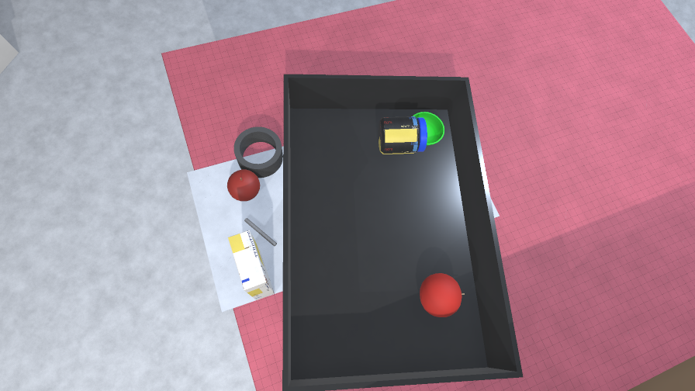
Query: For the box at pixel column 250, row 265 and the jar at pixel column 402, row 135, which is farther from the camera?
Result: The jar.
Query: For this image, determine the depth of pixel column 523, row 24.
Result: 1100mm.
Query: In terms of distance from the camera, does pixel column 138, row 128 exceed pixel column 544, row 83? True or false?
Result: True.
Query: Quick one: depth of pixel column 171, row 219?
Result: 1494mm.
